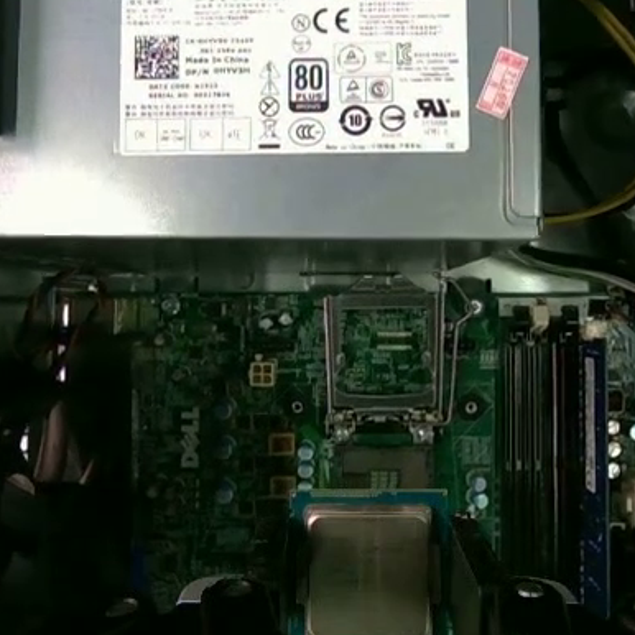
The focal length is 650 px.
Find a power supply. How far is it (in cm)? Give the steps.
Position in the image: (250, 60)
Opposite edges: (21, 62), (539, 65)
Span in the image = √((539 - 21)² + (65 - 62)²) = 518 px
True span ≈ 11.6 cm
Distance from the camera = focal length × true span / span in the image = 650 × 11.6 / 518 = 14.6 cm
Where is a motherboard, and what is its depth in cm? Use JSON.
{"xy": [219, 440], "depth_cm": 28.2}
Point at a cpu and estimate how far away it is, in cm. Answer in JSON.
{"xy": [367, 573], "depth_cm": 15.0}
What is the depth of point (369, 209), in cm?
14.4
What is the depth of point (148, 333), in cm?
28.5
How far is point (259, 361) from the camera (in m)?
0.283
